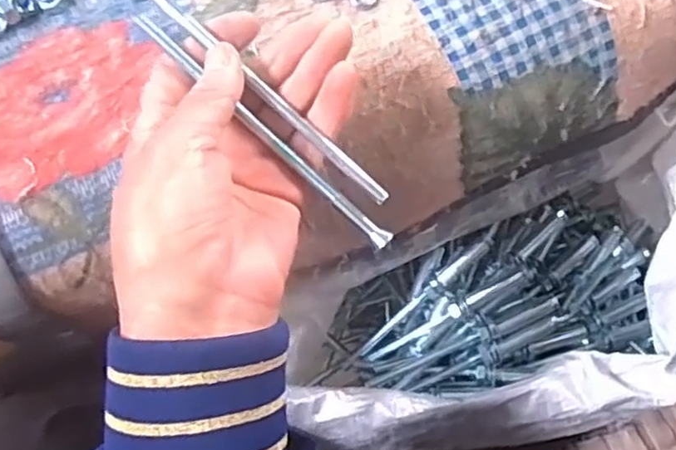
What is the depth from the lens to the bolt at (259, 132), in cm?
28.8
